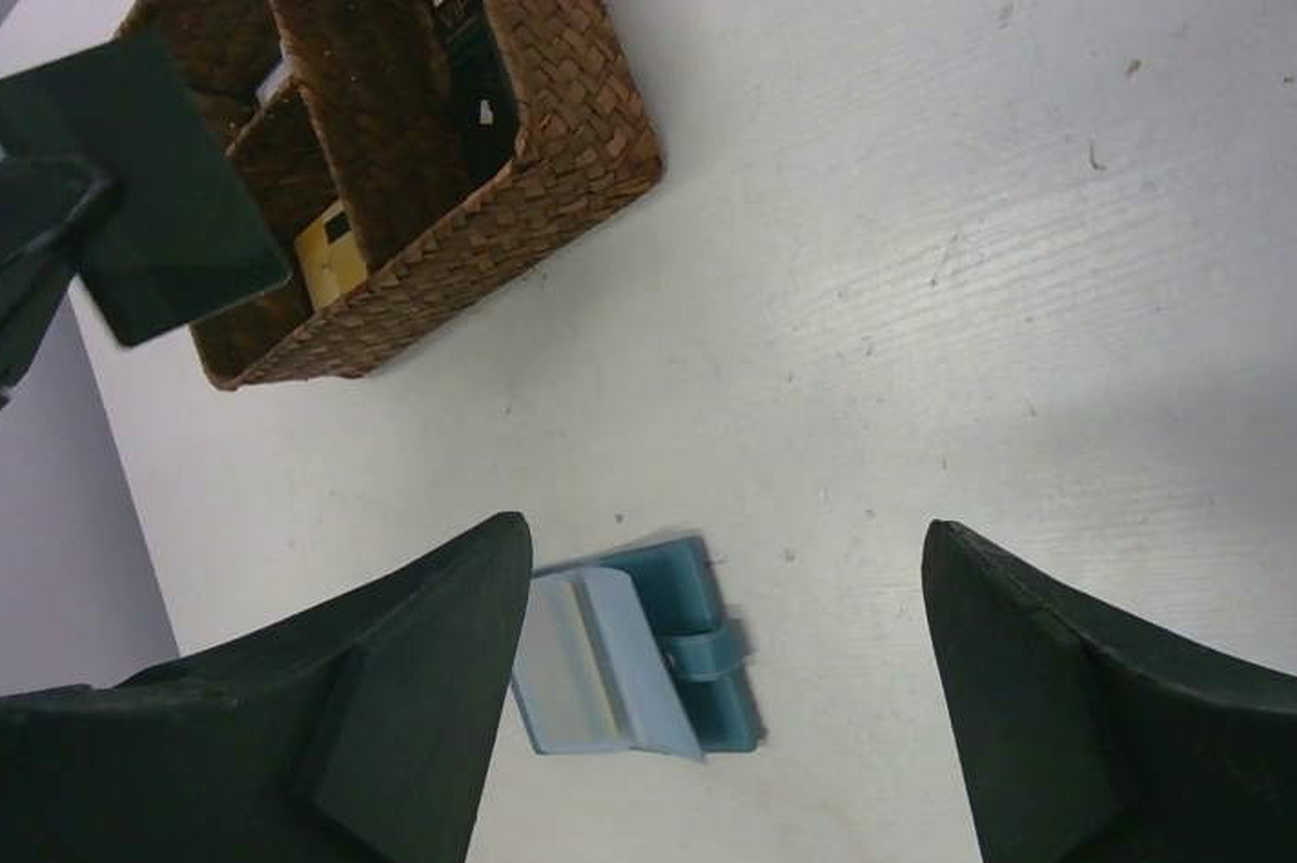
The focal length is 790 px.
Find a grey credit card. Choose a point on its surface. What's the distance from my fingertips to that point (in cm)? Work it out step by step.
Where the fingertips would meet: pixel (722, 532), depth ≈ 14.9 cm
Grey credit card: pixel (179, 255), depth ≈ 24.3 cm
Forward = object depth − fingertip depth = 24.3 − 14.9 = 9.4 cm
Right of the fingertips ≈ -17.1 cm
Down from the fingertips ≈ -7.4 cm
Distance = √(forward² + right² + down²) = √(9.4² + (-17.1)² + (-7.4)²) = 20.9 cm
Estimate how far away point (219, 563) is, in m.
0.610
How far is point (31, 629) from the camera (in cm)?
63.2
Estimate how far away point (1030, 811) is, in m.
0.096
